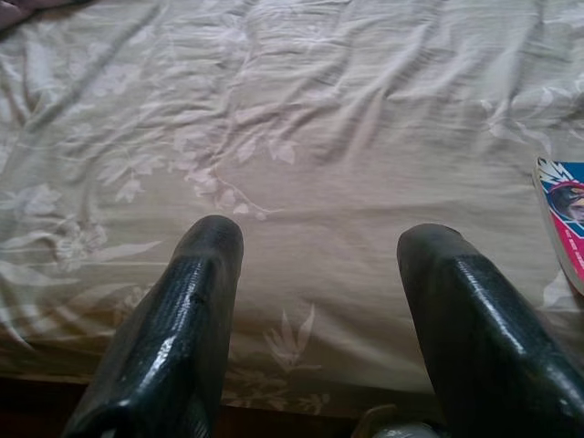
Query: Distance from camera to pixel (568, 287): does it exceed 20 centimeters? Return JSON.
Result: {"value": true}
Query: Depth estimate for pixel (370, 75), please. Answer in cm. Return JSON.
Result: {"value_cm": 46.5}
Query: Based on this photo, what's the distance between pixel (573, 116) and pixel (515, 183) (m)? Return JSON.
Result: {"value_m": 0.124}
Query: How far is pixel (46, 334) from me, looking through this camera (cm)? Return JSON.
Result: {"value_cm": 34.9}
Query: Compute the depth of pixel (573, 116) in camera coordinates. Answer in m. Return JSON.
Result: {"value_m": 0.404}
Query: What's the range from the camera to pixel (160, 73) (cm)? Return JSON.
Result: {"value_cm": 49.5}
